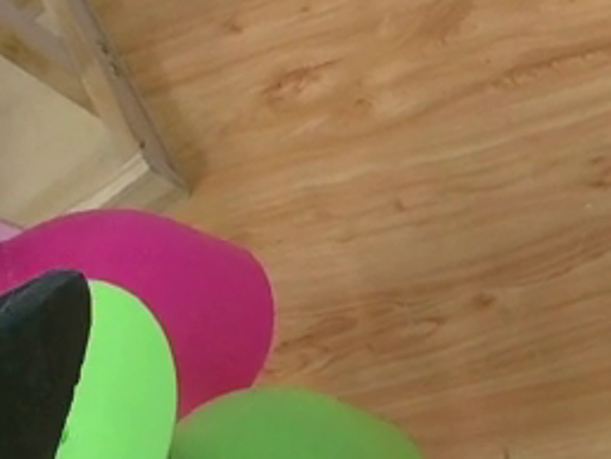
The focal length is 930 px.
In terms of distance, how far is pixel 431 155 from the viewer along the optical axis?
584 millimetres

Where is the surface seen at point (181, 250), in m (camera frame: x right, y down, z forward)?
(-0.047, 0.008, 0.368)

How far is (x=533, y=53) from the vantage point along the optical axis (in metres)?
0.57

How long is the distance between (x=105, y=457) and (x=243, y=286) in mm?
171

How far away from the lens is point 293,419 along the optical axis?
303 mm

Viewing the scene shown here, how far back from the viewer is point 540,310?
0.53 metres

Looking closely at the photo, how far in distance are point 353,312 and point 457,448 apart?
0.344ft

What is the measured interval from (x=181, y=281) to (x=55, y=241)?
1.93 inches

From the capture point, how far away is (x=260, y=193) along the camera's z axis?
62.8cm

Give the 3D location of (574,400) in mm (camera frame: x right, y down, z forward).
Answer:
(149, 95, 506)

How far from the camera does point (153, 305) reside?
13.75 inches

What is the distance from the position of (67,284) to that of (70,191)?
55.6 cm

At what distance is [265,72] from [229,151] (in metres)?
0.06

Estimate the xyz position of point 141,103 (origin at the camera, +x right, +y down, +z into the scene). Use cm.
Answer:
(-11.7, -9.2, 68.2)

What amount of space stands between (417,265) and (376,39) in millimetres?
164

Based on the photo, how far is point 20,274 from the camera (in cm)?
33.1

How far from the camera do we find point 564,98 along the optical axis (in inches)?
21.96

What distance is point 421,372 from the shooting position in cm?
54.7
